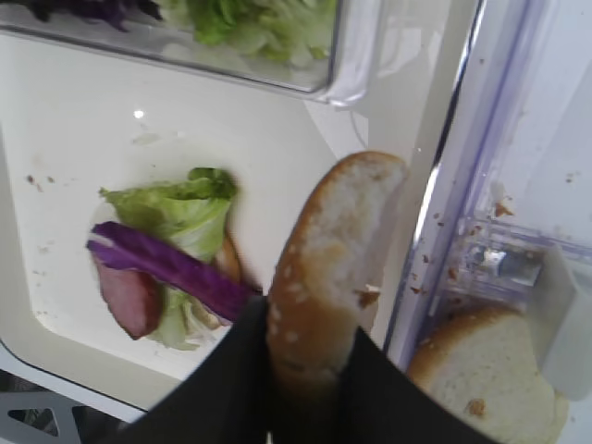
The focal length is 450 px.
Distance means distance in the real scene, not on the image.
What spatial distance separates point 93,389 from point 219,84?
8.70 inches

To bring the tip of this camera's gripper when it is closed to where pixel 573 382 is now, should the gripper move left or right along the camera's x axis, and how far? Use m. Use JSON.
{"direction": "right", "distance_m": 0.099}

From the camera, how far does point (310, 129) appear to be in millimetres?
210

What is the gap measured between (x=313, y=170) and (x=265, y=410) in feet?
0.444

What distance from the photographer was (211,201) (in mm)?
221

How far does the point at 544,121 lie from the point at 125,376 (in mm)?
292

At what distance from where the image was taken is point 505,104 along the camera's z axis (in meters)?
0.183

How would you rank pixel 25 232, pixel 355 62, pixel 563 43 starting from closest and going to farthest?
1. pixel 355 62
2. pixel 563 43
3. pixel 25 232

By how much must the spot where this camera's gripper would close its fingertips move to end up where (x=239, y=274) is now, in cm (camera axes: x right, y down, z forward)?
(-3.3, 0.4, 13.0)

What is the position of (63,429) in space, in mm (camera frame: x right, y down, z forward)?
(-245, 231, 474)

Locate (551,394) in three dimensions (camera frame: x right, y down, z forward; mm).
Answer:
(120, 89, 216)

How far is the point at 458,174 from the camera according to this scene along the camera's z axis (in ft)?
0.657

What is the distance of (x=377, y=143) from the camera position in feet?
0.667

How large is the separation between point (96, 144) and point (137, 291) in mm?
86

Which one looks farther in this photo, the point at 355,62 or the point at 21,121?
the point at 21,121

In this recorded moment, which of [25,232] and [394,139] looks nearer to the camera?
[394,139]

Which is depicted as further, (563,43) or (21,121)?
(21,121)

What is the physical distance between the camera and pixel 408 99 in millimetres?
192

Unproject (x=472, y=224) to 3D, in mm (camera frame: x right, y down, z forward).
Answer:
(79, 7, 206)

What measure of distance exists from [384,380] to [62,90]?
234 millimetres

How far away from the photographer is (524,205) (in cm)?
19.7

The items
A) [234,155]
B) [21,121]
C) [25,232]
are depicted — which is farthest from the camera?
[25,232]

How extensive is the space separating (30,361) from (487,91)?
1.067 feet

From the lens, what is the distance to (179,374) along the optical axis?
30.7cm

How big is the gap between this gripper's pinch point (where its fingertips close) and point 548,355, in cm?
11.0

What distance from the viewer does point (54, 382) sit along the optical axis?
1.154 feet

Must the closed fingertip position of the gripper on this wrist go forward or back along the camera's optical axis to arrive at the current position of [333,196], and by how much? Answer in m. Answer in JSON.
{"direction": "back", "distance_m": 0.023}
